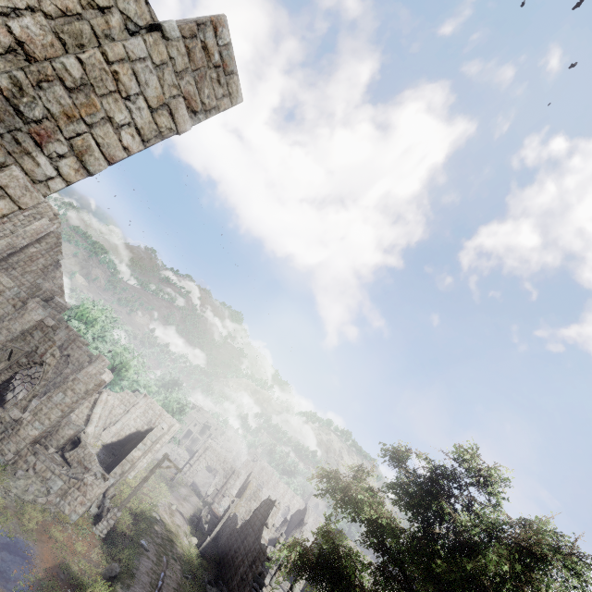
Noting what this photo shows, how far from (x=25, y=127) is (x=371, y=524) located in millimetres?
17092

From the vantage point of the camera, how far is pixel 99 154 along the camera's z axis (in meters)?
4.38

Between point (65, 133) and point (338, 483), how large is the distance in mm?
12552

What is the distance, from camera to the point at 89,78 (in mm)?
3984

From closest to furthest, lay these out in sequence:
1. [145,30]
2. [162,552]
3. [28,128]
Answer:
[28,128] → [145,30] → [162,552]

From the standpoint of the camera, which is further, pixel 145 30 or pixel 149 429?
pixel 149 429

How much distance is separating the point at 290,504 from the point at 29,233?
77.2 meters

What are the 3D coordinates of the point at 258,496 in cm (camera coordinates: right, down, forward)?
(-489, 2613, 3862)

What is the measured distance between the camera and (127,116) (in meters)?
4.50

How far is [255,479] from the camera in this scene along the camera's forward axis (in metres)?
39.1

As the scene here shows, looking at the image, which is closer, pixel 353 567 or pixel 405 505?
pixel 353 567

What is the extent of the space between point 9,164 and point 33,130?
20.4 inches

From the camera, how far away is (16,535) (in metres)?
11.9

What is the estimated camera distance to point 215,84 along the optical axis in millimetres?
5371

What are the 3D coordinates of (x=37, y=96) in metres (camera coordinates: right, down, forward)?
(-3.21, -2.47, 3.67)

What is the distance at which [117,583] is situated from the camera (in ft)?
46.2

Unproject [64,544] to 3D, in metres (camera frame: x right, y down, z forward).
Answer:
(-10.61, 11.37, 13.55)

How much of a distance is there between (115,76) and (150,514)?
98.1 ft

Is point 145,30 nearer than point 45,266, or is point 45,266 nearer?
point 145,30

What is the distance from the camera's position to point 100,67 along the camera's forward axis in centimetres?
403

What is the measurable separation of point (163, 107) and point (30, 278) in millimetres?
34119

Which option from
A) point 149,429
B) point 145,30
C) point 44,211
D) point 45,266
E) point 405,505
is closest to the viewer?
point 145,30

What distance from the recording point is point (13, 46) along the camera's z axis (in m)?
3.55
